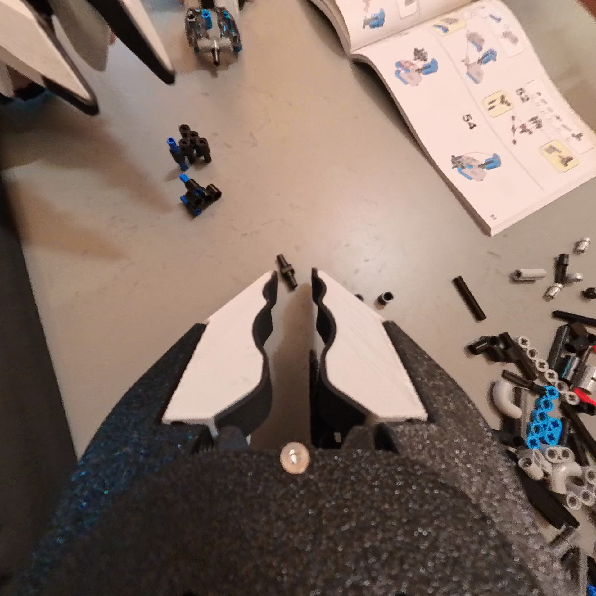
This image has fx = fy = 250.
**How far back from the lens is the grey table at column 290, row 161?**
18.4 cm

**How far back from the lens is the small black pin at column 286, row 271?**
16.0 cm

**How far back from the lens is pixel column 331, row 335?**
9.4 cm

**How far back from the lens is pixel column 363, row 545?**
4.1 cm

**How far back from the lens is pixel column 354, row 175?**
18.3 cm

**How far back from the lens is pixel column 240, row 355?**
8.1 cm

**Estimate how far from the lens pixel column 152, row 264 is.**
16.4 cm

